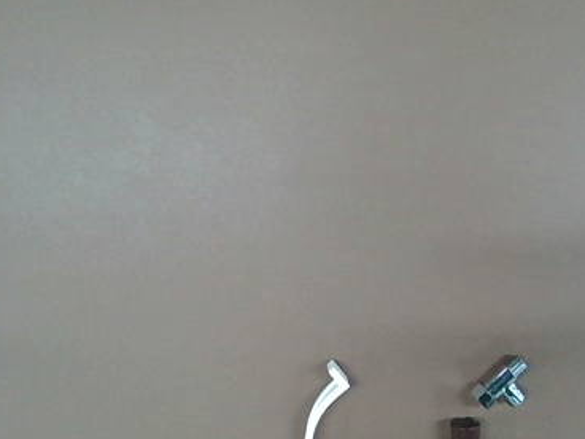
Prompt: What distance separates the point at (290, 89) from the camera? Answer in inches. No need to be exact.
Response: 23

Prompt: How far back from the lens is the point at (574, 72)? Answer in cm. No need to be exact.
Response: 57

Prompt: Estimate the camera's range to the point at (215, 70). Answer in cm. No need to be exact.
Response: 60

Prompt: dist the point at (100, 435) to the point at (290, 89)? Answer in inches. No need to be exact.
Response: 15

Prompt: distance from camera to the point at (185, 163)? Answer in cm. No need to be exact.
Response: 61

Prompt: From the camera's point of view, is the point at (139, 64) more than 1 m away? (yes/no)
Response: no

